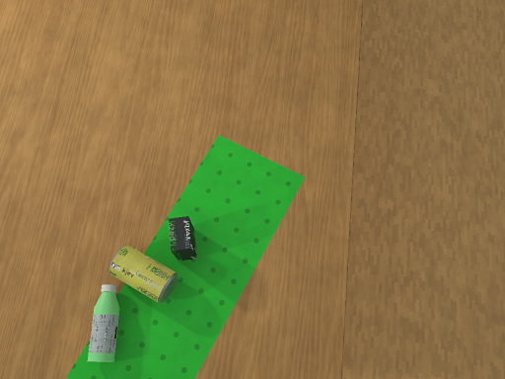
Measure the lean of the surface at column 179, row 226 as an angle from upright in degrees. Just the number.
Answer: 90
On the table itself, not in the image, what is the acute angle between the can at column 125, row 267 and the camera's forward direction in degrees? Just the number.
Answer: 57
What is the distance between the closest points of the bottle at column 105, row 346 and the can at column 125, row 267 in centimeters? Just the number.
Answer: 1.3
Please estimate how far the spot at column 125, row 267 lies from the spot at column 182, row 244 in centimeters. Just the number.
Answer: 12.0
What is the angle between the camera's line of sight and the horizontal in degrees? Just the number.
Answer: 69
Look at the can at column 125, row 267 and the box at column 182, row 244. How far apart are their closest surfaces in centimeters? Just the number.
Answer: 2.5
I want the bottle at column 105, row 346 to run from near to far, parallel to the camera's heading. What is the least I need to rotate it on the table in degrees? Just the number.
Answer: 4
